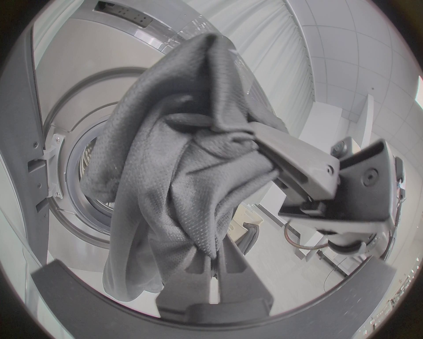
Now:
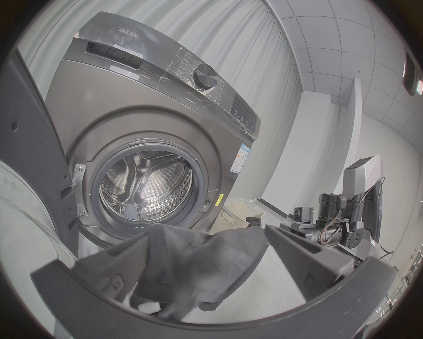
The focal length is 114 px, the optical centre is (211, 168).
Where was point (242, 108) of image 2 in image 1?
[259, 97]
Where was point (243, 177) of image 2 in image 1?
hidden
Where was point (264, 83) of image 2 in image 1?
[278, 85]
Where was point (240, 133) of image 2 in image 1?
hidden
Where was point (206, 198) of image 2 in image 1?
hidden
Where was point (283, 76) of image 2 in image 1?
[297, 82]
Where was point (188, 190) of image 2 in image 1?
hidden
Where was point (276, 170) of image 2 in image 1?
hidden
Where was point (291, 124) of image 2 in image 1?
[299, 132]
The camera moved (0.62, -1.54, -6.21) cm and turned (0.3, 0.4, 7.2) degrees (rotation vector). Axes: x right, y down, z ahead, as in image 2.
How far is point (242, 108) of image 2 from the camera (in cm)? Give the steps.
In image 1: (259, 97)
Lens distortion: too large to triangulate
Estimated depth ≈ 32.7 cm
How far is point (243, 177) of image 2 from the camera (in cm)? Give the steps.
In image 1: hidden, so can't triangulate
Estimated depth ≈ 157.6 cm
